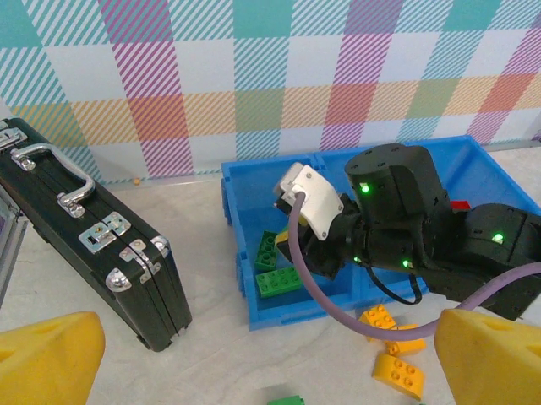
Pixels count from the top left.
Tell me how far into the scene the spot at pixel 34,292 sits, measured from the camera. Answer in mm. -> 485 millimetres
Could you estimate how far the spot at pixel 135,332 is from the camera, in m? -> 0.421 metres
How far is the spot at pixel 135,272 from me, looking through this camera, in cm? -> 28.9 centimetres
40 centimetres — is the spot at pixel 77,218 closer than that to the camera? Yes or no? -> yes
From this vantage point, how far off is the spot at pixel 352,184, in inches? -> 11.6 inches
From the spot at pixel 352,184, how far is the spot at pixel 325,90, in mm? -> 355 millimetres
